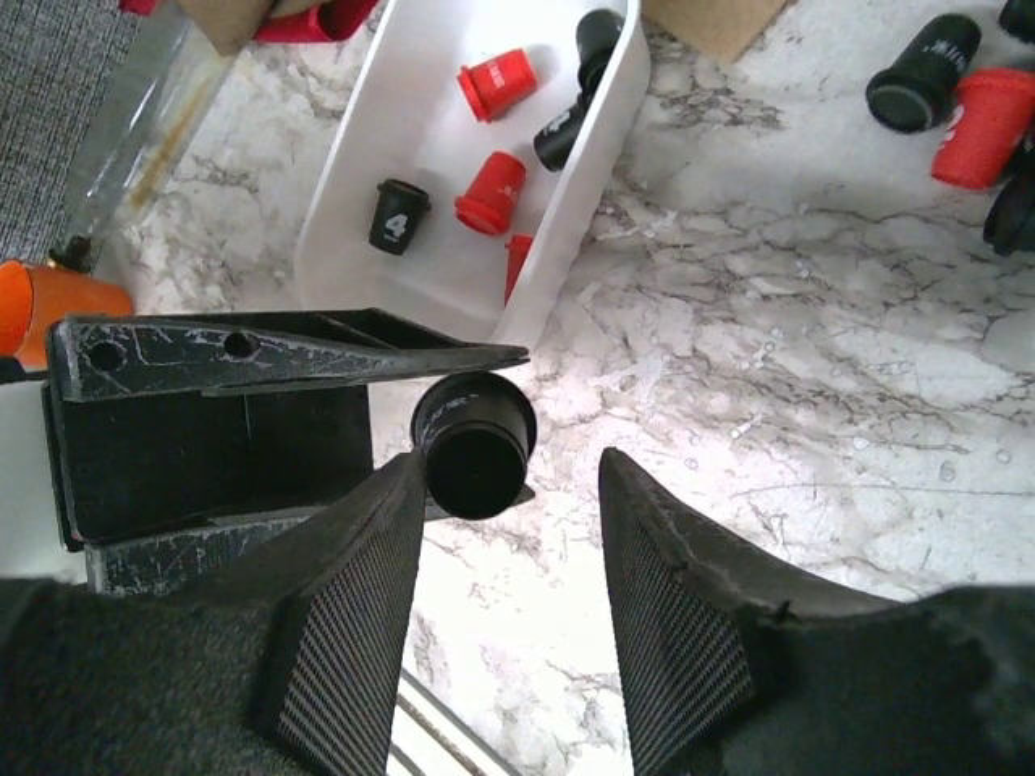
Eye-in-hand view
- Tell me how far into the scene the black pod near (911, 92) sits, measured from the camera. Answer in a sentence.
- The estimated depth of the black pod near (911, 92) from the camera is 27.2 cm.
- Planning a pinch grasp on the black pod near (911, 92): how wide is it? Answer in a sentence.
- In reality, the black pod near (911, 92) is 2.9 cm wide.
- distance camera the white basket
Answer in a sentence.
- The range from the camera to the white basket is 41.2 cm.
